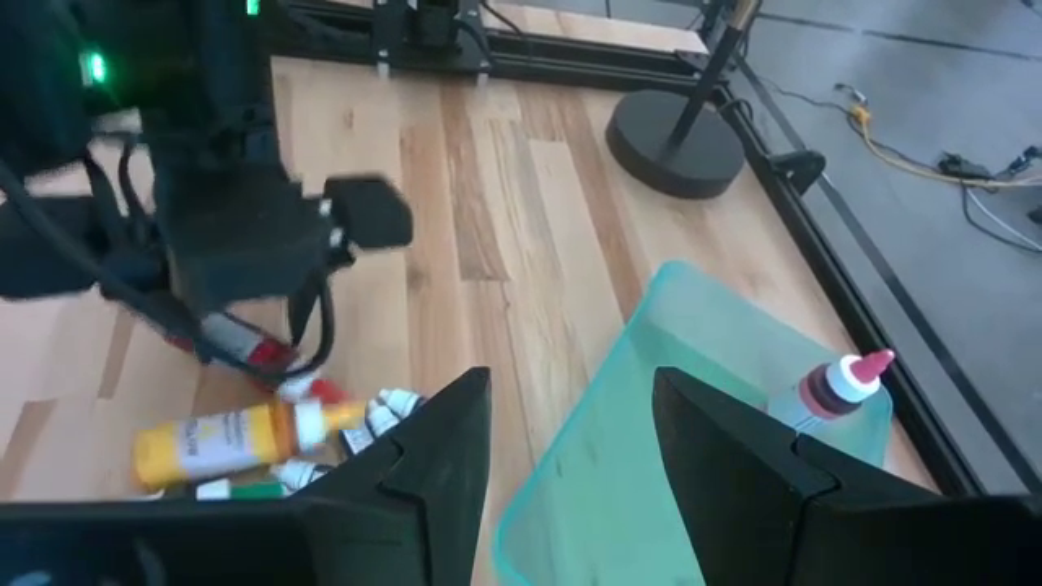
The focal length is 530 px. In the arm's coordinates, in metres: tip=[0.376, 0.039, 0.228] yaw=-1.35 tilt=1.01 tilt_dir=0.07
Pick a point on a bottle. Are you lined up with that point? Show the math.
Bottle: at (201, 448)
Where the gripper would land if lowered vertically: (438, 574)
Error right in the picture ≈ -0.135 m
Error up in the picture ≈ 0.050 m
Picture right, in the arm's axes = (cos(yaw), sin(yaw)) = (cos(-1.35), sin(-1.35)) = (0.219, -0.976)
Picture up, in the arm's axes = (-sin(yaw), cos(yaw)) = (0.976, 0.219)
Move = error right × picture right + error up × picture up = -0.135 × (0.219, -0.976) + 0.050 × (0.976, 0.219) = (0.019, 0.143) m
Goal = tip + move = (0.376, 0.039) + (0.019, 0.143) = (0.395, 0.182) m
Length of the move = √(0.019² + 0.143²) = 0.144 m
Lined up (within 0.02 m)? 0.144 ≥ 0.02, so no
